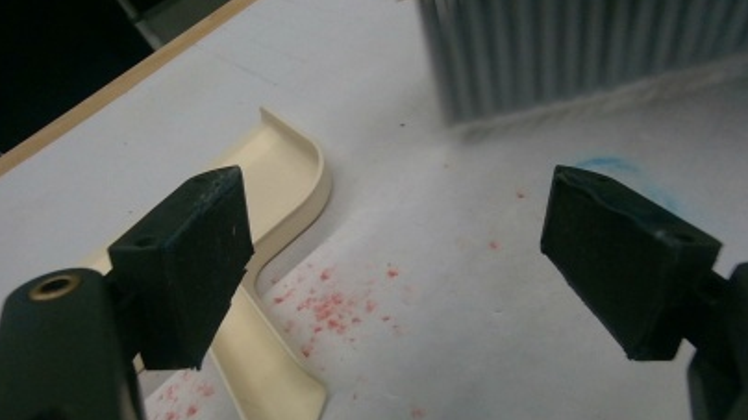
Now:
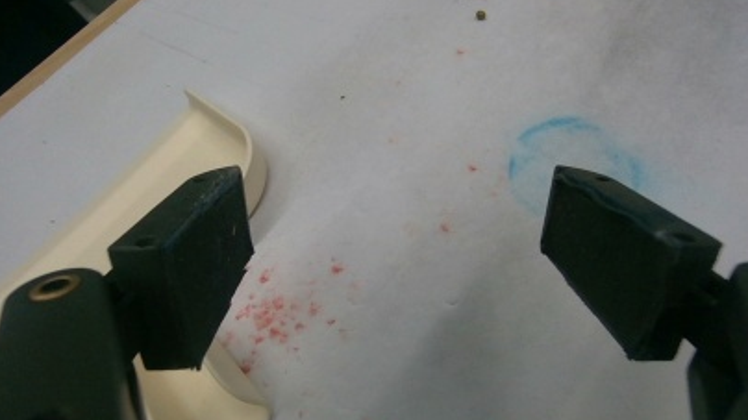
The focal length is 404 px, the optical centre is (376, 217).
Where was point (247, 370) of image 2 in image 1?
[307, 355]
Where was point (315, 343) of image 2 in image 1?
[370, 335]
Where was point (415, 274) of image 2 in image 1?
[465, 283]
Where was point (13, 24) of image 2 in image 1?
[84, 41]
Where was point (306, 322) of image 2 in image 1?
[362, 317]
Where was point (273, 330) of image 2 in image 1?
[331, 321]
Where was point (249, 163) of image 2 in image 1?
[319, 175]
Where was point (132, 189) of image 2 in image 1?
hidden
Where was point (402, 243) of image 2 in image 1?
[454, 255]
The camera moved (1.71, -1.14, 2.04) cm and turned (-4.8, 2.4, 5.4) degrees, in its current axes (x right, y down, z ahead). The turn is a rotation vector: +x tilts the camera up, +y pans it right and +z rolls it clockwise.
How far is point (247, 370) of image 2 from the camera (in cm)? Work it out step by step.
Same point in image 1: (307, 355)
Lens distortion: small
Without the rotation = (307, 355) rotated by (4.8, -2.4, -5.4) degrees = (303, 326)
Shift in x = 303 - 247 = 56 px
Pixels from centre = 303 - 376 = -73 px
Depth = (focal length * move right - pixels from centre * move ahead) / shift = (404 * 1.71 - (-73) * 2.04) / 56 = (690.84 - (-148.92)) / 56 = 839.76 / 56 = 15.0 cm
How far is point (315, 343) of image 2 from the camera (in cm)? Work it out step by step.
Same point in image 1: (370, 335)
Lens distortion: small
Without the rotation = (370, 335) rotated by (4.8, -2.4, -5.4) degrees = (363, 300)
Shift in x = 363 - 315 = 48 px
Pixels from centre = 363 - 376 = -13 px
Depth = (focal length * move right - pixels from centre * move ahead) / shift = (404 * 1.71 - (-13) * 2.04) / 48 = (690.84 - (-26.52)) / 48 = 717.36 / 48 = 14.9 cm
